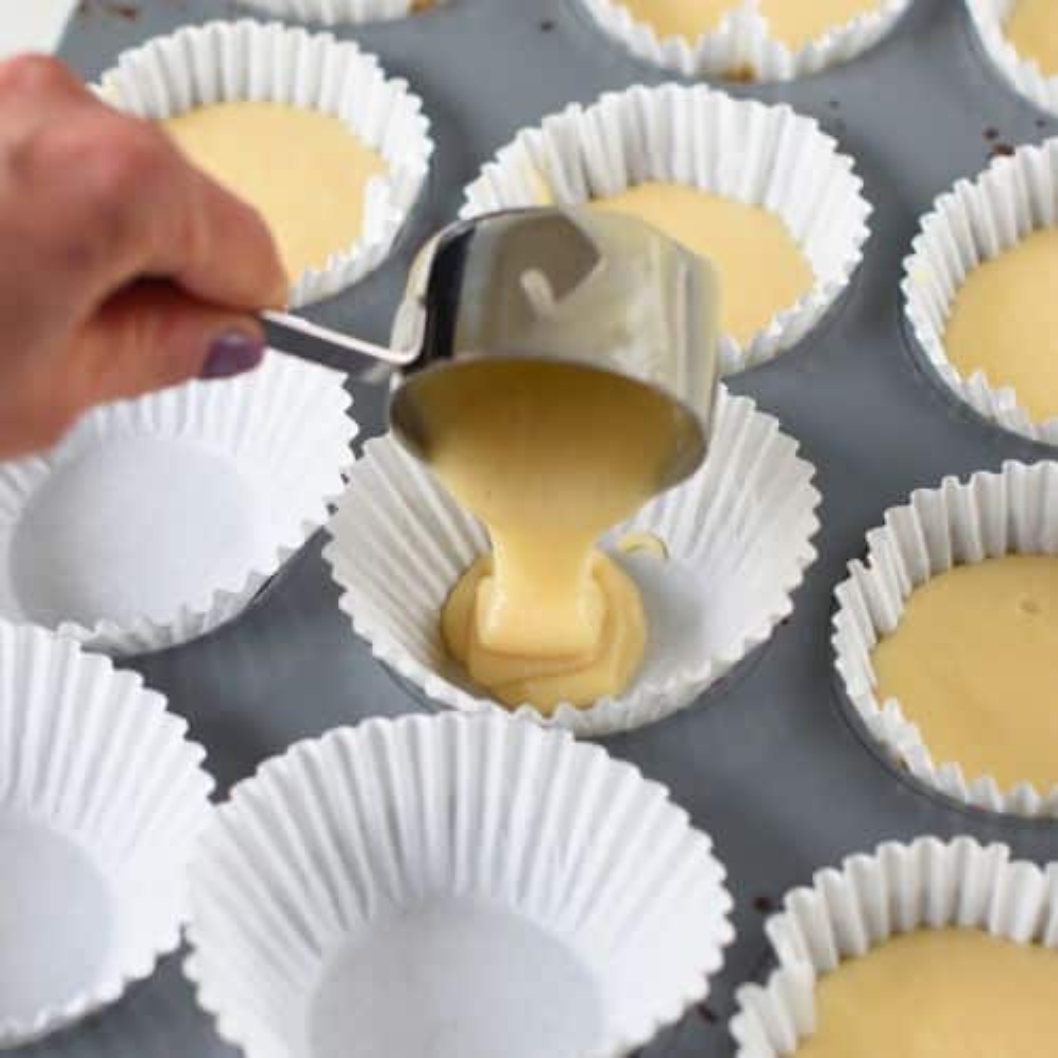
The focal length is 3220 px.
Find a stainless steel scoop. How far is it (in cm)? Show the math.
Pixel: (553, 314)
Endpoints: (269, 314), (714, 318)
Size in the image = √((714 − 269)² + (318 − 314)²) = 445 px
Physical size ≈ 6.0 cm
Distance = focal length × physical size / size in the image = 3220 × 6.0 / 445 = 43.4 cm
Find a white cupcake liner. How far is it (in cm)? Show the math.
Pixel: (680, 593)
Endpoints: (341, 585), (811, 551)
Size in the image = √((811 − 341)² + (585 − 551)²) = 471 px
Physical size ≈ 7.3 cm
Distance = focal length × physical size / size in the image = 3220 × 7.3 / 471 = 49.9 cm
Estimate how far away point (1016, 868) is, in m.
0.453
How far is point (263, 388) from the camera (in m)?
0.519
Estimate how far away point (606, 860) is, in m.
0.463
